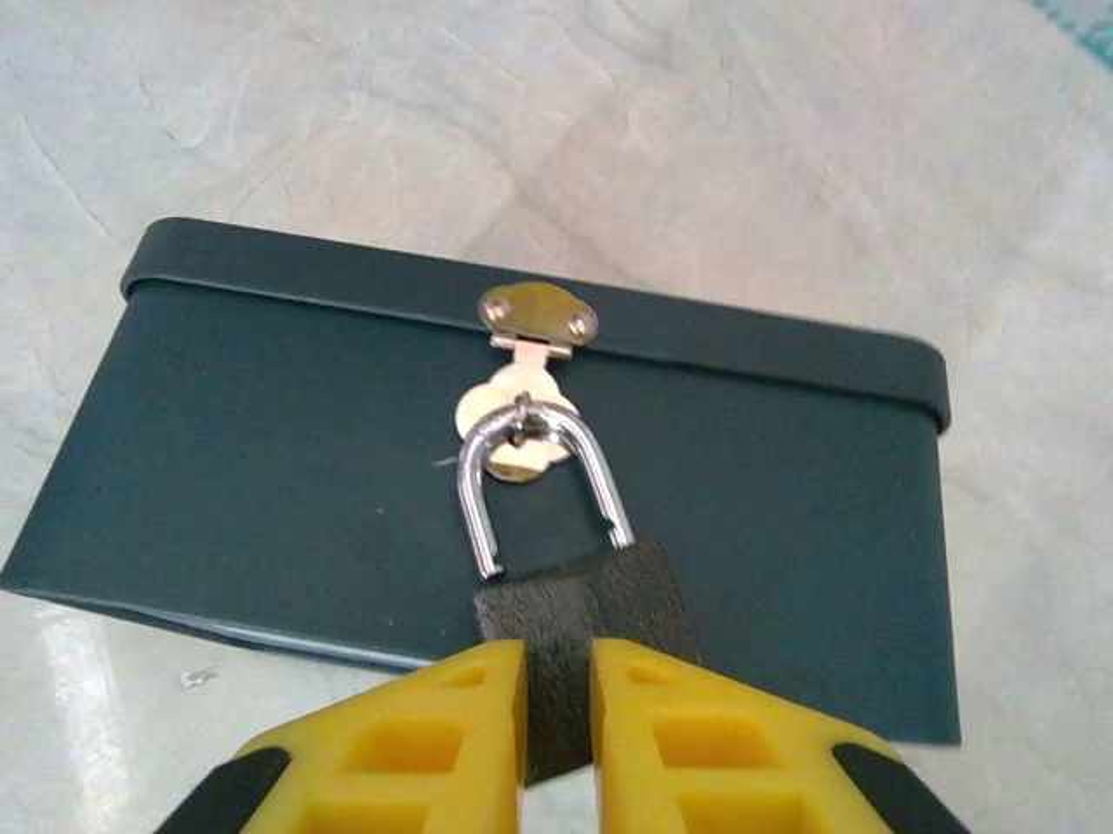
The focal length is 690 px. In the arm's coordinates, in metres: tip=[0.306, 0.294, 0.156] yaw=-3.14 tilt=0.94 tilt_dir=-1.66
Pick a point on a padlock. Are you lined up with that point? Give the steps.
Padlock: pixel (588, 602)
Spot straight below the gripper: (554, 681)
Gap right in the picture: about 0.005 m
Gap up in the picture: about 0.011 m
Picture right, in the arm's axes = (cos(yaw), sin(yaw)) = (cos(-3.14), sin(-3.14)) = (-1.000, -0.002)
Picture up, in the arm's axes = (-sin(yaw), cos(yaw)) = (0.002, -1.000)
Move = gap right * picture right + gap up * picture up = 0.005 * (-1.000, -0.002) + 0.011 * (0.002, -1.000) = (-0.005, -0.011) m
Goal = tip + move = (0.306, 0.294) + (-0.005, -0.011) = (0.301, 0.283) m
Distance to move = sqrt((-0.005)^2 + (-0.011)^2) = 0.012 m
Lined up (within 0.02 m)? 0.012 < 0.02, so yes
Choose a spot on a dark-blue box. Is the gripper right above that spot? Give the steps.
Dark-blue box: pixel (259, 452)
Spot straight below the gripper: (554, 681)
Gap right in the picture: about -0.051 m
Gap up in the picture: about 0.038 m
Picture right, in the arm's axes = (cos(yaw), sin(yaw)) = (cos(-3.14), sin(-3.14)) = (-1.000, -0.002)
Picture up, in the arm's axes = (-sin(yaw), cos(yaw)) = (0.002, -1.000)
Move = gap right * picture right + gap up * picture up = -0.051 * (-1.000, -0.002) + 0.038 * (0.002, -1.000) = (0.051, -0.038) m
Goal = tip + move = (0.306, 0.294) + (0.051, -0.038) = (0.357, 0.256) m
Distance to move = sqrt(0.051^2 + (-0.038)^2) = 0.064 m
Lined up (within 0.02 m)? 0.064 >= 0.02, so no
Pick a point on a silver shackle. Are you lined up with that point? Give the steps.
Silver shackle: pixel (588, 456)
Spot straight below the gripper: (554, 681)
Gap right in the picture: about 0.007 m
Gap up in the picture: about 0.037 m
Picture right, in the arm's axes = (cos(yaw), sin(yaw)) = (cos(-3.14), sin(-3.14)) = (-1.000, -0.002)
Picture up, in the arm's axes = (-sin(yaw), cos(yaw)) = (0.002, -1.000)
Move = gap right * picture right + gap up * picture up = 0.007 * (-1.000, -0.002) + 0.037 * (0.002, -1.000) = (-0.007, -0.037) m
Goal = tip + move = (0.306, 0.294) + (-0.007, -0.037) = (0.299, 0.257) m
Distance to move = sqrt((-0.007)^2 + (-0.037)^2) = 0.038 m
Lined up (within 0.02 m)? 0.038 >= 0.02, so no
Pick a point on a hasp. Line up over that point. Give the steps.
Hasp: pixel (539, 318)
Spot straight below the gripper: (554, 681)
Gap right in the picture: about -0.002 m
Gap up in the picture: about 0.064 m
Picture right, in the arm's axes = (cos(yaw), sin(yaw)) = (cos(-3.14), sin(-3.14)) = (-1.000, -0.002)
Picture up, in the arm's axes = (-sin(yaw), cos(yaw)) = (0.002, -1.000)
Move = gap right * picture right + gap up * picture up = -0.002 * (-1.000, -0.002) + 0.064 * (0.002, -1.000) = (0.002, -0.064) m
Goal = tip + move = (0.306, 0.294) + (0.002, -0.064) = (0.308, 0.230) m
Distance to move = sqrt(0.002^2 + (-0.064)^2) = 0.064 m
Lined up before the move (within 0.02 m)? 0.064 >= 0.02, so no
